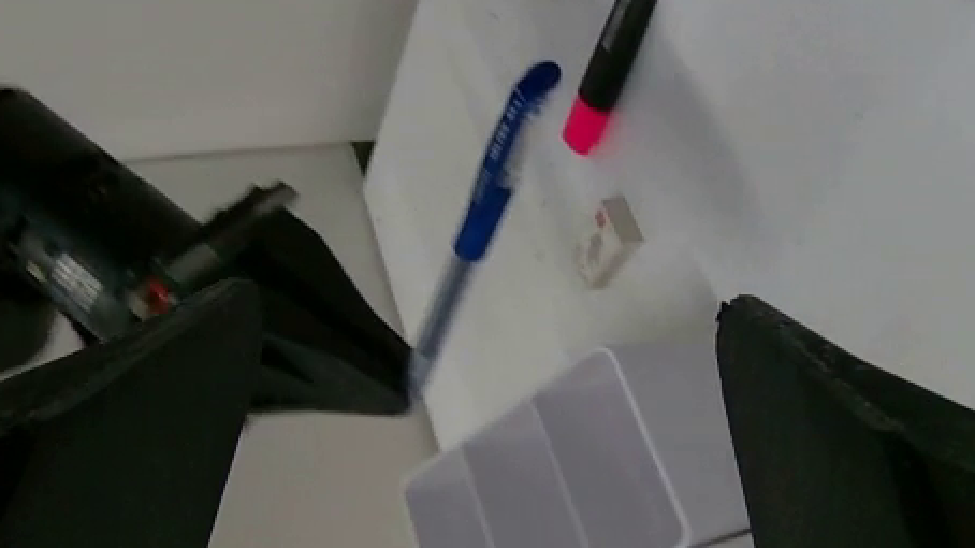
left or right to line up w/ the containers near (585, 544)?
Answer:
Right
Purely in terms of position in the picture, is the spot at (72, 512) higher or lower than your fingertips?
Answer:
Lower
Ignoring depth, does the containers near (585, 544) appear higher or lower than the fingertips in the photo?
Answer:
Lower
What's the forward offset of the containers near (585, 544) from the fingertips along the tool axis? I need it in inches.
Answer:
1.7 in
